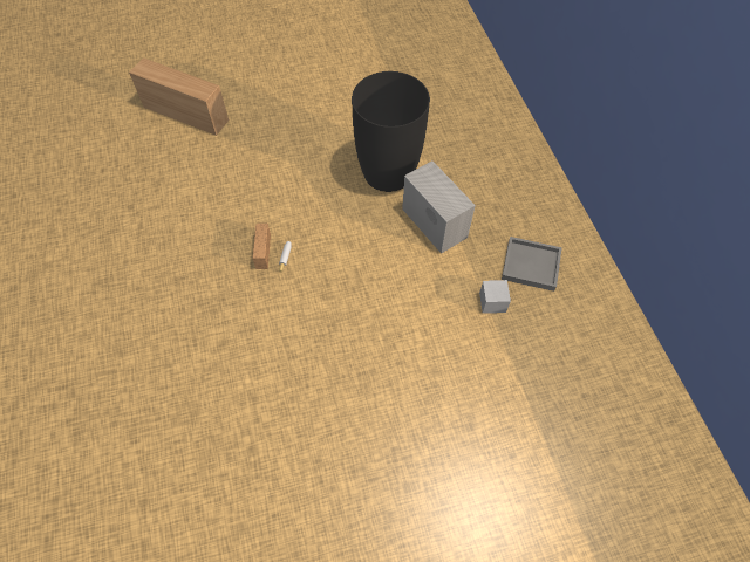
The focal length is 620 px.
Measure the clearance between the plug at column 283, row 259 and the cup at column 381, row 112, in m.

0.141 m

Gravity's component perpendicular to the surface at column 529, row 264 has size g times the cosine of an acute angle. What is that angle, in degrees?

0°

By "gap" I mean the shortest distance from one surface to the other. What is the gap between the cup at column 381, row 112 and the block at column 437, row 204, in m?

0.018 m

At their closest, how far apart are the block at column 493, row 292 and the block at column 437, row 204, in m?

0.075 m

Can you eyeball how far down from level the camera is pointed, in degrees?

60°

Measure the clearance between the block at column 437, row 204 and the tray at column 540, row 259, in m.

0.054 m

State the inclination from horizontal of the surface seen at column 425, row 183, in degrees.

0°

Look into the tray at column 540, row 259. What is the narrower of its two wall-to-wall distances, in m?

0.055 m

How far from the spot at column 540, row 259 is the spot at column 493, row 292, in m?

0.100 m

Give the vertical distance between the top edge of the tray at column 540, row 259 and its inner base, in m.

0.008 m

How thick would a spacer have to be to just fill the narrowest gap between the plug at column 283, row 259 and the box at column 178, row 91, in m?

0.227 m

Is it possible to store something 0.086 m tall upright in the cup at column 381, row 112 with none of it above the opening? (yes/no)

yes

